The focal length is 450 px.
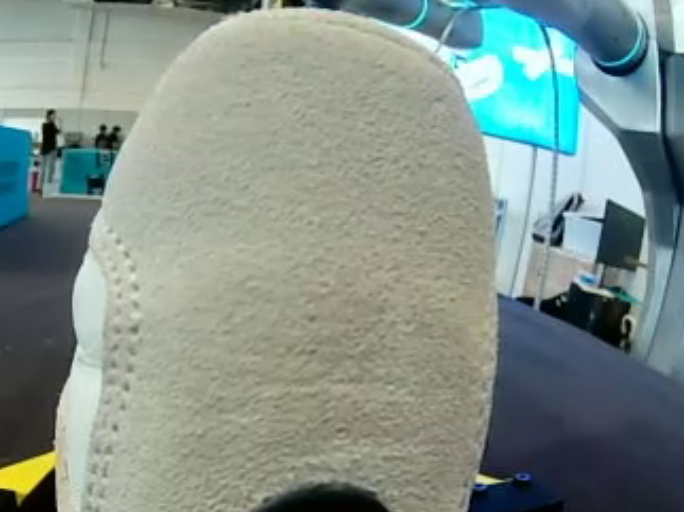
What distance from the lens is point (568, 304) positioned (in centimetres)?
237.0

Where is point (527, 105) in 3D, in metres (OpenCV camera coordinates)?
(0.857, -0.664, 1.814)

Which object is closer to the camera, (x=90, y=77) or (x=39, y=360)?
(x=39, y=360)

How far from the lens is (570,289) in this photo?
2403mm

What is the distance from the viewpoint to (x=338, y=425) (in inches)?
2.00

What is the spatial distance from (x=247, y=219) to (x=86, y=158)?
5.171 feet

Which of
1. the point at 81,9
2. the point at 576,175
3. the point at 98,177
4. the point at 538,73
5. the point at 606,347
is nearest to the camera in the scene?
the point at 606,347

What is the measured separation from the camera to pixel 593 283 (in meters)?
2.366

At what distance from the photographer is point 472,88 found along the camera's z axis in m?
1.897

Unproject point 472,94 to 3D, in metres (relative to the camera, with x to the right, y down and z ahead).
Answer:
(0.621, -0.724, 1.902)

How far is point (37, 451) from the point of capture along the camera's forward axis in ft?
0.400

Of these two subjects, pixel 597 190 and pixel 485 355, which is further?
pixel 597 190

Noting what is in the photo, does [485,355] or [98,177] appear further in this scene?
[98,177]

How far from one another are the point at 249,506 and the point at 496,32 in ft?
7.122

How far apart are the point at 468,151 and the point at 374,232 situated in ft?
0.067

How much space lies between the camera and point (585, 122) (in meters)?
2.821

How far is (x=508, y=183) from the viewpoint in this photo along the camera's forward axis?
328.9cm

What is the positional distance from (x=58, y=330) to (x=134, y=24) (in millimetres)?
7407

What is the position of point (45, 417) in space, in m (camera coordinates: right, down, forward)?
(-0.116, 0.065, 0.143)

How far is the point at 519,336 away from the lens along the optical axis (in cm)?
39.4

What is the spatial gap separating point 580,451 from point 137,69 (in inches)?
287.26

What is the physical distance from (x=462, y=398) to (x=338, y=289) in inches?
0.91

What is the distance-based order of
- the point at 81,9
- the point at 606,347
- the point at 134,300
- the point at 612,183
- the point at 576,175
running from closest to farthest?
the point at 134,300
the point at 606,347
the point at 612,183
the point at 576,175
the point at 81,9
